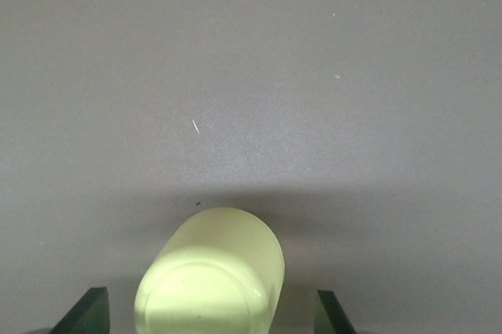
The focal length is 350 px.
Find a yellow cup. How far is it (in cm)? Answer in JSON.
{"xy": [209, 302], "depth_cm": 13.9}
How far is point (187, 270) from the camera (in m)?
0.140
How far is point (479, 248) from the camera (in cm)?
21.0
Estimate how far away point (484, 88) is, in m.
0.212
